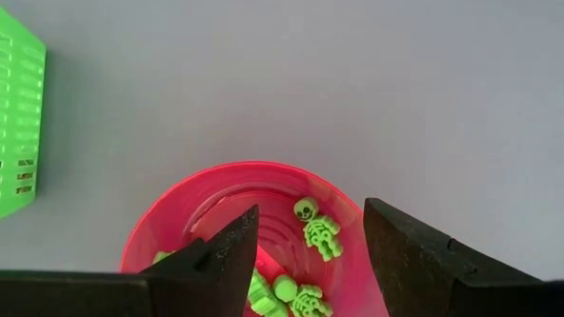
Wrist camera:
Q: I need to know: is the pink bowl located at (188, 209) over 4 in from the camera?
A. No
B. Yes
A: B. Yes
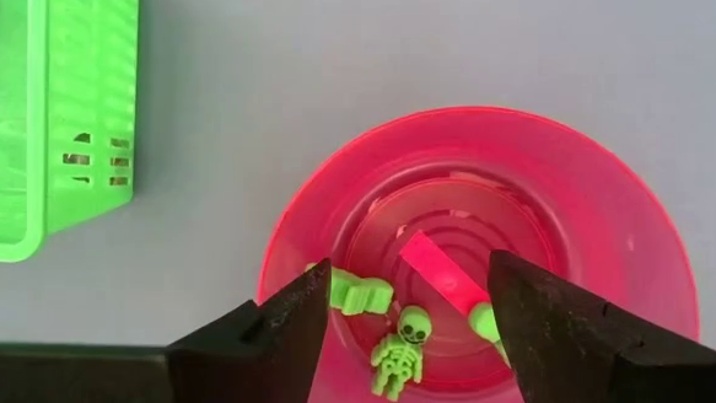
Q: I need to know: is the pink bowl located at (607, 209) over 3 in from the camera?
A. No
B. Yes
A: B. Yes
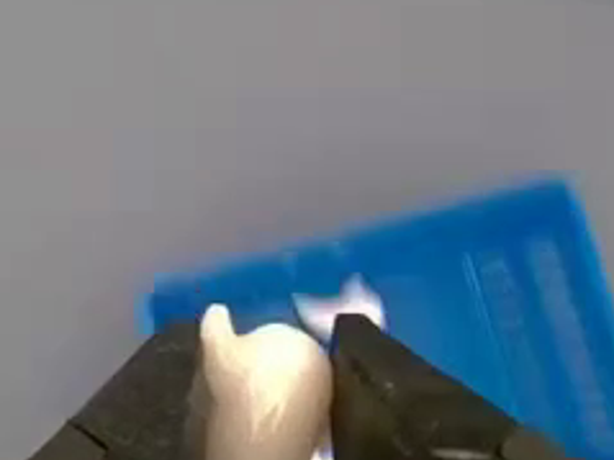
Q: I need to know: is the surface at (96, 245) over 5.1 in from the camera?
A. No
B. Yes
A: B. Yes
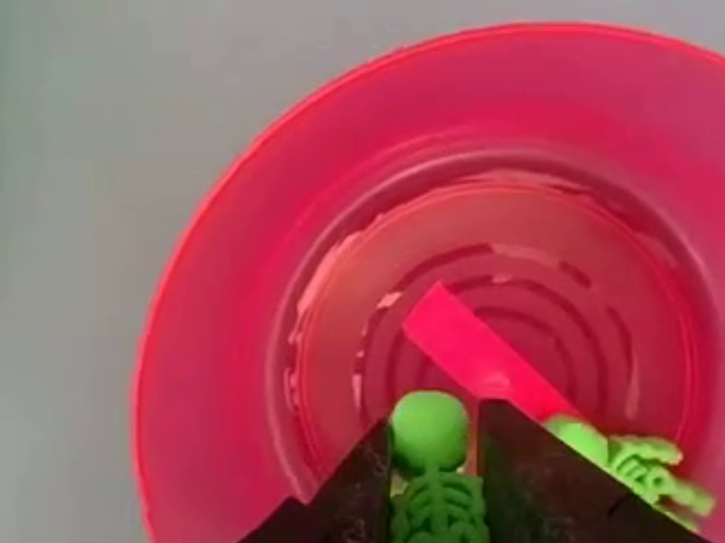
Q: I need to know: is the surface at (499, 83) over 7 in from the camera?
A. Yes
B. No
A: B. No
